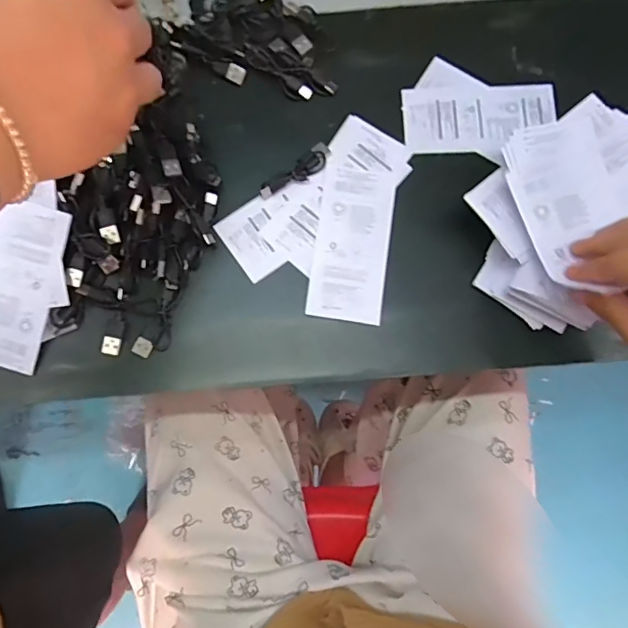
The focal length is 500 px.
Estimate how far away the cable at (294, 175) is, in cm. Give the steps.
Opposite edges: (262, 198), (328, 149)
Actual size ≈ 6.2 cm
Size in the image = √((328 − 262)² + (198 − 149)²) = 82 px
Distance = focal length × actual size / size in the image = 500 × 6.2 / 82 = 37.8 cm
